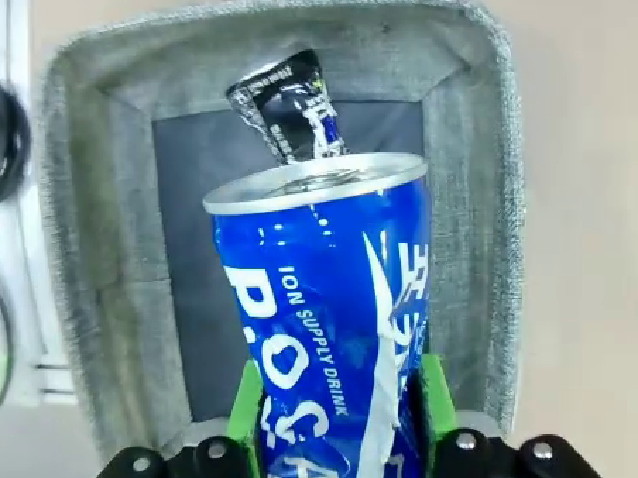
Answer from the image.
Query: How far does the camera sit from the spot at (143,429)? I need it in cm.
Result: about 30.7 centimeters
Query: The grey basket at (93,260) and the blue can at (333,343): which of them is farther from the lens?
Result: the grey basket
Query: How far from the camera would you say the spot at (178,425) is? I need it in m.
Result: about 0.327 meters
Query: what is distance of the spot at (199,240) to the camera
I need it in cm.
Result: about 30.5 centimeters
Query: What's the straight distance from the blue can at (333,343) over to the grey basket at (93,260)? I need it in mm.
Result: about 202 millimeters
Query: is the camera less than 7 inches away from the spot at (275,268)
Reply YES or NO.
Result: YES
